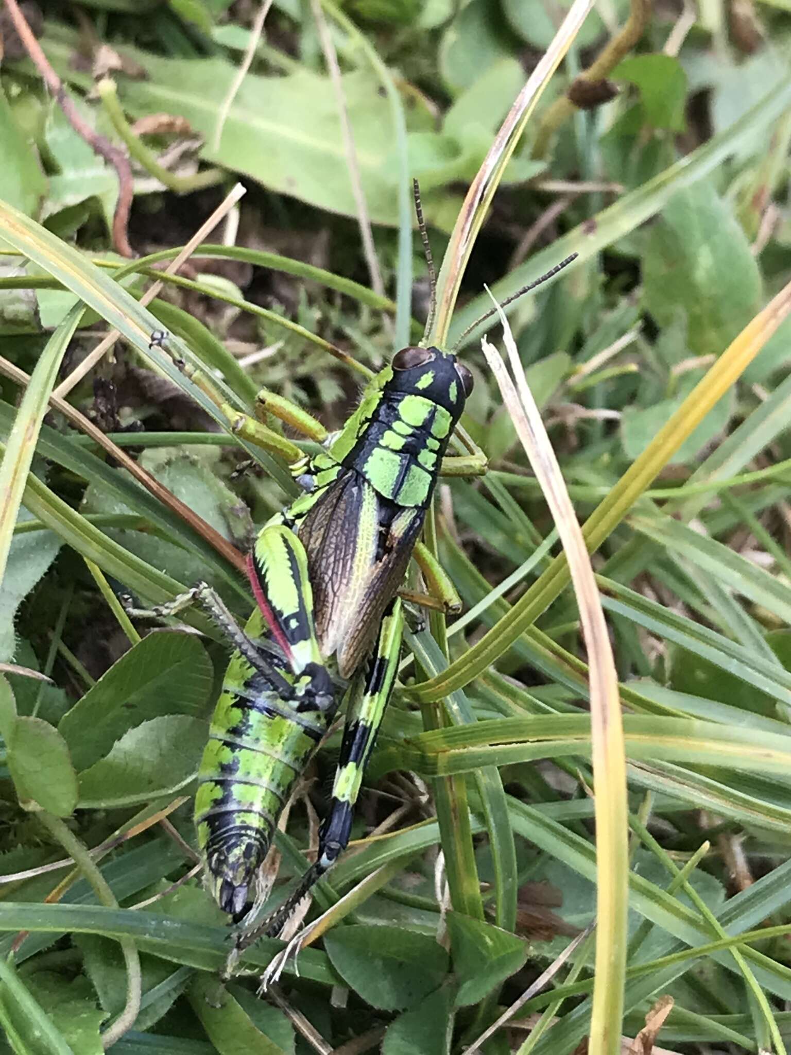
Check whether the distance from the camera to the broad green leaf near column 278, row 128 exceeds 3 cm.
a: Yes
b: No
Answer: a: Yes
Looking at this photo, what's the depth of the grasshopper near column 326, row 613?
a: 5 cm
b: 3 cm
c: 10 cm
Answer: a: 5 cm
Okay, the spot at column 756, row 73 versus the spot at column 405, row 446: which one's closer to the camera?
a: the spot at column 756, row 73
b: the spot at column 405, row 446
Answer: b: the spot at column 405, row 446
